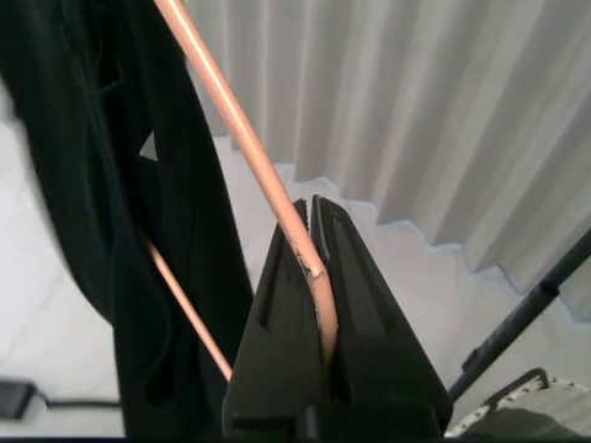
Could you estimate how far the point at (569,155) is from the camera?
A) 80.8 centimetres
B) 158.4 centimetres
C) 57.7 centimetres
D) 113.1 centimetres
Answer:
D) 113.1 centimetres
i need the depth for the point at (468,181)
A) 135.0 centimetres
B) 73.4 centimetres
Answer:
A) 135.0 centimetres
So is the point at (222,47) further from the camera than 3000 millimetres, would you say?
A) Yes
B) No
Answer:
B) No
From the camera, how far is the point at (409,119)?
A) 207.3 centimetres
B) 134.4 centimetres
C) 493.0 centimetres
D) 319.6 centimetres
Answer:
B) 134.4 centimetres
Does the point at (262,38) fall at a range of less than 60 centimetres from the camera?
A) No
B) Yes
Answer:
A) No
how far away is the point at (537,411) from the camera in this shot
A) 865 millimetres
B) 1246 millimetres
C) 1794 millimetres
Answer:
A) 865 millimetres
